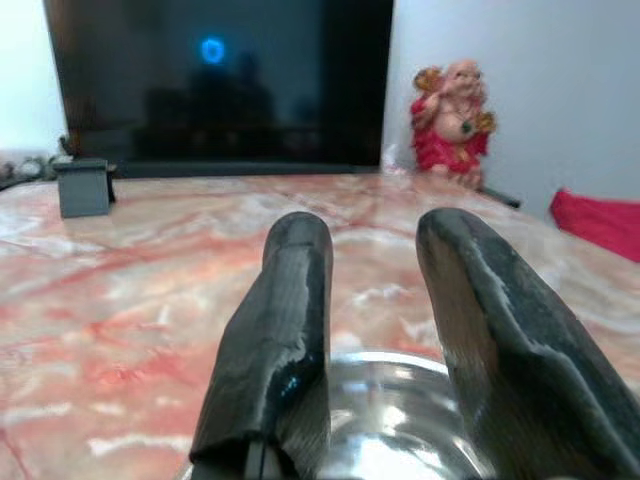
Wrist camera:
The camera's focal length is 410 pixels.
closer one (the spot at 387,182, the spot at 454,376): spot at 454,376
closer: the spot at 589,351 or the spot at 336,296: spot at 589,351
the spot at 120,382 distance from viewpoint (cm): 25.8
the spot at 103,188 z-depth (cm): 57.6
